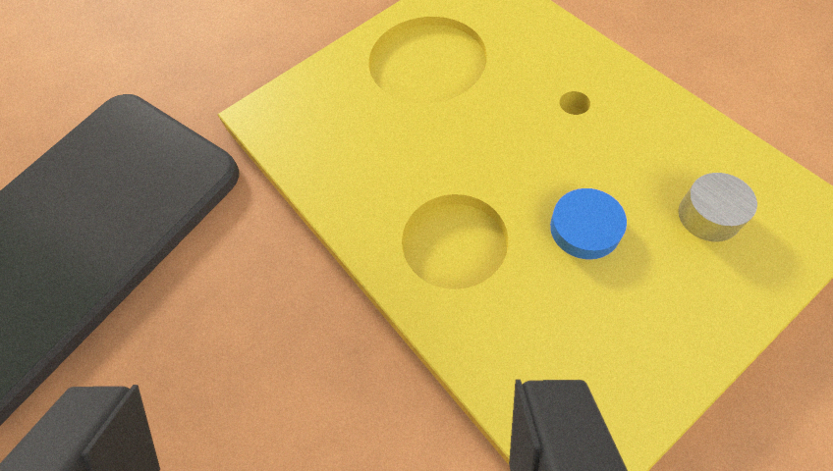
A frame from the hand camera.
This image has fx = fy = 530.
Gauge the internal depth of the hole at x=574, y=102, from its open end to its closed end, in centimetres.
0.9

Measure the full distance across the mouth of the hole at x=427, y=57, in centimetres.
5.0

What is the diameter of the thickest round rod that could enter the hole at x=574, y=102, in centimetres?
1.2

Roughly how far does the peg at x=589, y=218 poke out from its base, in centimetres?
0.7

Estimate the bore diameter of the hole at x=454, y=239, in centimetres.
3.7

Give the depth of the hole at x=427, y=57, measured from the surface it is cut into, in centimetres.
0.5

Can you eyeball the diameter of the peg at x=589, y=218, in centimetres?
2.4

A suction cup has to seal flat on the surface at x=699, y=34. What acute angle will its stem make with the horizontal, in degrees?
90

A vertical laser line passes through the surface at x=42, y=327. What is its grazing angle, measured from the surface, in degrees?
90

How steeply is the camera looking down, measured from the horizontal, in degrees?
62

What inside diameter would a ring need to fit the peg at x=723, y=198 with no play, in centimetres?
2.0

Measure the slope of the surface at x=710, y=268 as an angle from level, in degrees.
0

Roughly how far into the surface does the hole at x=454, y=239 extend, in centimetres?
0.7

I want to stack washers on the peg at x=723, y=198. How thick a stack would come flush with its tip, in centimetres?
1.1

